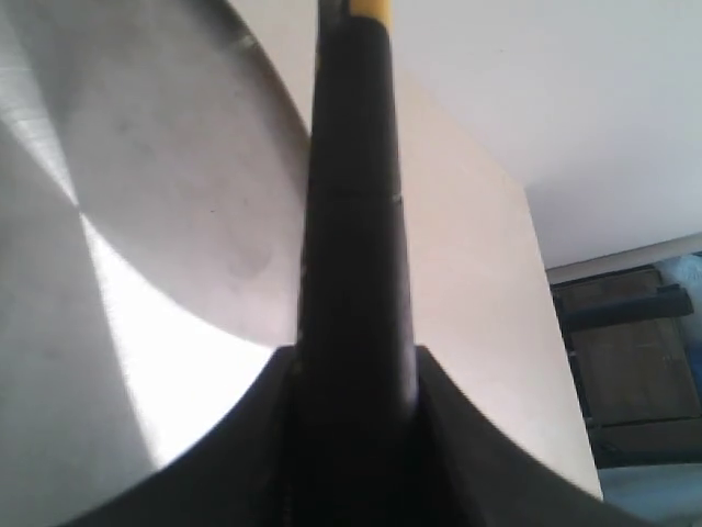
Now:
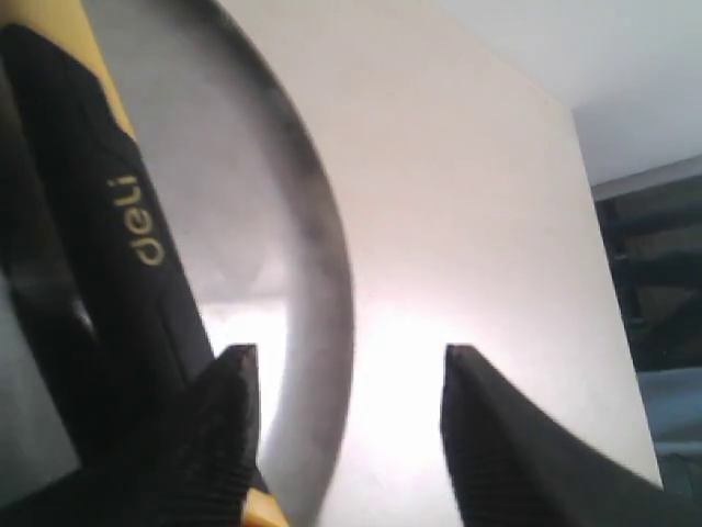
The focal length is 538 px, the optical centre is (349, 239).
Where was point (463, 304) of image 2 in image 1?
[432, 335]
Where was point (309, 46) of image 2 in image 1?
hidden
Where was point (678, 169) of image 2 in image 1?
[618, 259]
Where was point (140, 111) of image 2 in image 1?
[187, 111]
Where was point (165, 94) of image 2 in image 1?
[206, 102]
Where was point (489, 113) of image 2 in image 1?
[457, 177]
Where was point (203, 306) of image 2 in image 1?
[223, 279]
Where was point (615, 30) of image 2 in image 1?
[564, 121]
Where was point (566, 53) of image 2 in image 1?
[522, 137]
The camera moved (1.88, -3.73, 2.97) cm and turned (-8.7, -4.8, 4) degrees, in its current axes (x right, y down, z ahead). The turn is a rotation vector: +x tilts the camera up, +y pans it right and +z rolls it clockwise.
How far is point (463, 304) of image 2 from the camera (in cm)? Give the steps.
Match in image 1: (432, 335)
Lens distortion: small
With the camera's turn undone = (432, 335) rotated by (8.7, 4.8, -4) degrees = (481, 246)
Disparity in y = 246 - 304 = -58 px
Pixels from centre = 246 - 239 = 7 px
Depth = (focal length * move down - pixels from centre * move ahead) / disparity = (538 * (-3.73) - 7 * 2.97) / (-58) = (-2006.74 - 20.79) / (-58) = -2027.53 / (-58) = 35.0 cm
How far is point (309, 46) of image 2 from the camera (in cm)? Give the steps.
Match in image 1: hidden, so can't triangulate
Depth ≈ 27.6 cm
